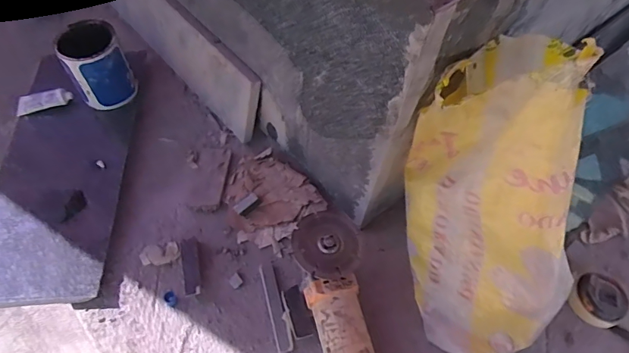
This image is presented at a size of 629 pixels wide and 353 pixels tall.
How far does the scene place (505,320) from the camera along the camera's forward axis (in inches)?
22.51

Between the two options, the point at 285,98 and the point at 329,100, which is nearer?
the point at 329,100

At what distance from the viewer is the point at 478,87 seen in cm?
51.4

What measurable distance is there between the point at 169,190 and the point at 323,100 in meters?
0.320

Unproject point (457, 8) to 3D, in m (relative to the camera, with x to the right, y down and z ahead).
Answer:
(0.128, -0.151, 0.394)

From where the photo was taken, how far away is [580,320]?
659mm

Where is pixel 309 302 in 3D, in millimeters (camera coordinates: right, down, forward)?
(-7, 176, 615)

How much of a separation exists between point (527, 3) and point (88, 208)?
67.8 centimetres

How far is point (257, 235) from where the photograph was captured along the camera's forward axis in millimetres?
706

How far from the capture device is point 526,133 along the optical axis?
0.430 metres

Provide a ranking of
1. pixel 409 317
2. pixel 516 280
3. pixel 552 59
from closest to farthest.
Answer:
pixel 552 59 < pixel 516 280 < pixel 409 317

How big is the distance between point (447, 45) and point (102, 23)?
0.603m

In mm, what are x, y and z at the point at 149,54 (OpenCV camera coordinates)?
(-339, -250, 905)

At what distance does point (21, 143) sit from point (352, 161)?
0.584 meters

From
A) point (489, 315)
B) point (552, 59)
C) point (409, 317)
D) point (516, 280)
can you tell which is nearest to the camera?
point (552, 59)

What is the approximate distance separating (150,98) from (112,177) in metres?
0.187

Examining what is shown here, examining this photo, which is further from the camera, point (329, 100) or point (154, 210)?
point (154, 210)

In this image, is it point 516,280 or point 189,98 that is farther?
point 189,98

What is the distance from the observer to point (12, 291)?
2.062ft

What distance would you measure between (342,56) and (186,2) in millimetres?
412

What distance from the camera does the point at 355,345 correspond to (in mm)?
561

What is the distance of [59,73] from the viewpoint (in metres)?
0.824

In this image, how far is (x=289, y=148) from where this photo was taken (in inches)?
30.19
